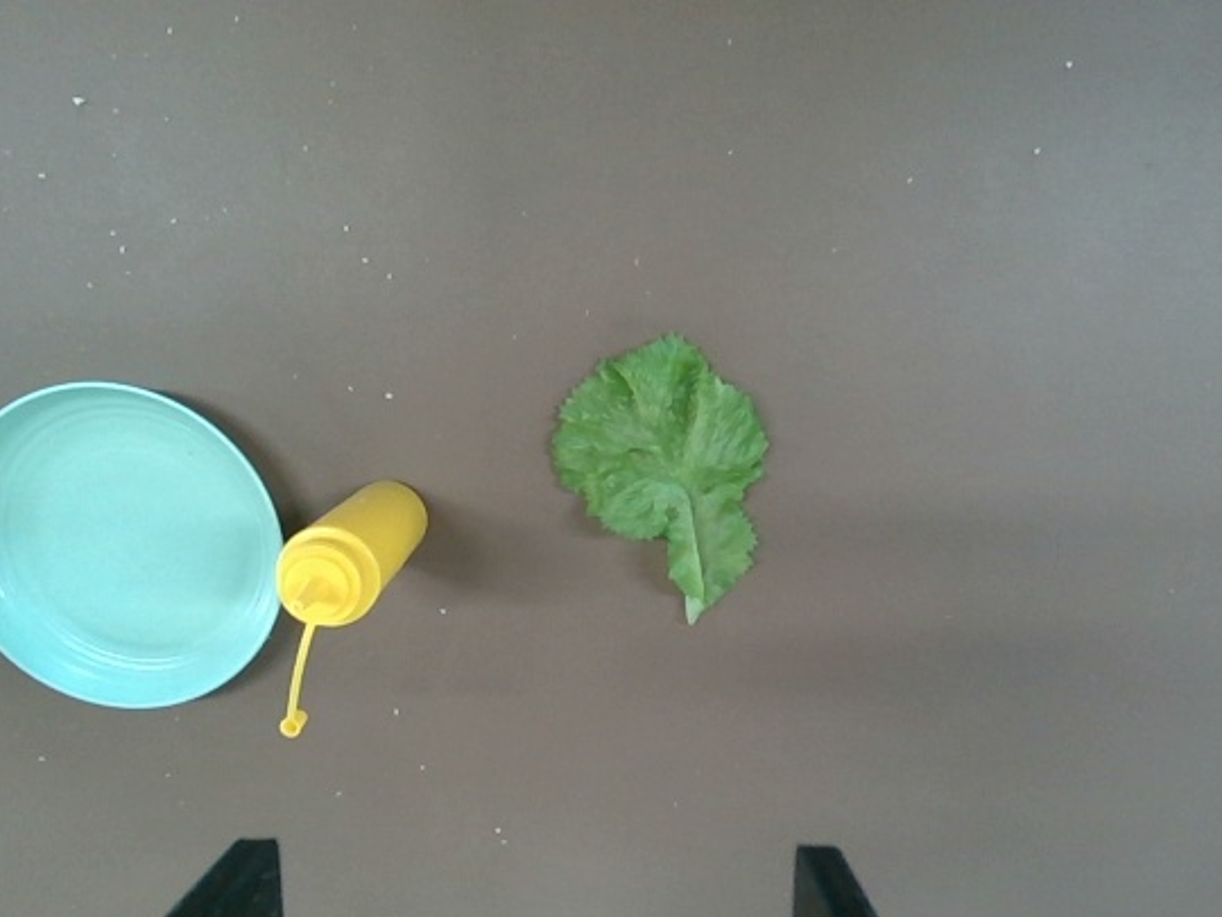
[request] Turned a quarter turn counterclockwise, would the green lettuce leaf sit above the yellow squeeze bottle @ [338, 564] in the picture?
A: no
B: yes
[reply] B
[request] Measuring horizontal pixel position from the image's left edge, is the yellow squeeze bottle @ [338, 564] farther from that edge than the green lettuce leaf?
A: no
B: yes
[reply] A
